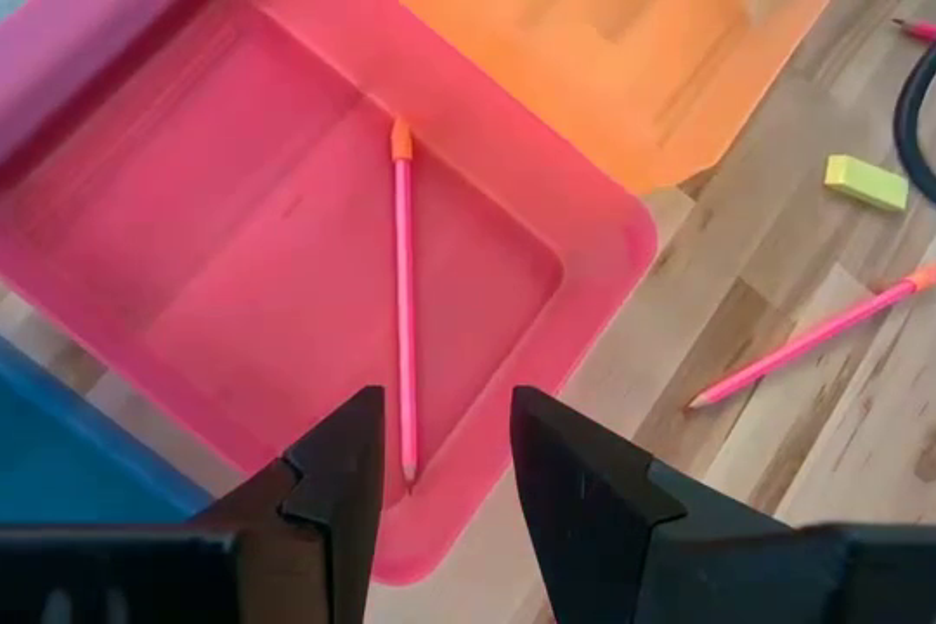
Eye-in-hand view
Q1. My fingers vs the pink bin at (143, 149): how far apart, left to right? Roughly is fine.
A1. 14 cm to the left

Q2. Looking at the image, does the pink pencil at (924, 278) sit to the right of the end effector? True or false?
A2. True

Q3. How far does the hand need to go straight ahead to be even with the pink bin? Roughly is fine.
A3. ~19 cm

Q4. What is the depth gap between the gripper fingertips and the pink pencil at (924, 278), along the approach direction only? Roughly is fine.
A4. ~22 cm

